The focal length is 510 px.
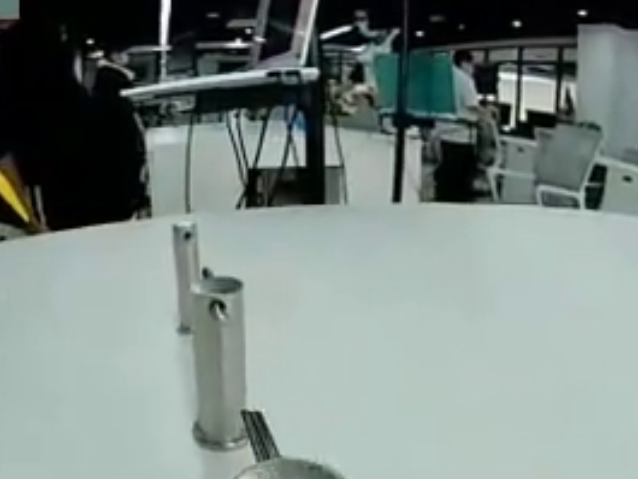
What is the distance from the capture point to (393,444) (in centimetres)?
19.4

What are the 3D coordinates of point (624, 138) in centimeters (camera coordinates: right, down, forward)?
(345.5, -136.2, 503.9)

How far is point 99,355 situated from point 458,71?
1.885 metres

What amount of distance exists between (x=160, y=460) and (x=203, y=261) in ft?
0.860

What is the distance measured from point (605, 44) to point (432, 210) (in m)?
5.975

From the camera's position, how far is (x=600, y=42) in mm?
5110

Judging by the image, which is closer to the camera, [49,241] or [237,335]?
[237,335]

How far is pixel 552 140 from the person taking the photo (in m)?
2.641

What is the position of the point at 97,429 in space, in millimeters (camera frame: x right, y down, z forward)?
(-95, 78, 192)

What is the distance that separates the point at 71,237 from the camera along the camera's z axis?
20.64 inches

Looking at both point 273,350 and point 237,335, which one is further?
point 273,350

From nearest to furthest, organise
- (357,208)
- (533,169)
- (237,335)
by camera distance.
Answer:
(237,335) < (357,208) < (533,169)

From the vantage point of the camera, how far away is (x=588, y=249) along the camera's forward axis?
55.9 centimetres

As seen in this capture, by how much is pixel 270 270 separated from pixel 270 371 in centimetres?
16.1

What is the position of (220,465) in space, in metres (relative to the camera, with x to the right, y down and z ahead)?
(-0.037, 0.084, 0.175)

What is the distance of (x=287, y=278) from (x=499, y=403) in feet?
0.666

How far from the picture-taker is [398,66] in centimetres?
184.0

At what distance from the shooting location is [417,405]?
223mm

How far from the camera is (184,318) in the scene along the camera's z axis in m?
0.286

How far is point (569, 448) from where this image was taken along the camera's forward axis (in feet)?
0.630

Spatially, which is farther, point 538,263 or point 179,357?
point 538,263

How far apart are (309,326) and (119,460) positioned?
5.98 inches

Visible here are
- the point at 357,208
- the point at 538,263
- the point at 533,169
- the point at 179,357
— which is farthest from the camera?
the point at 533,169
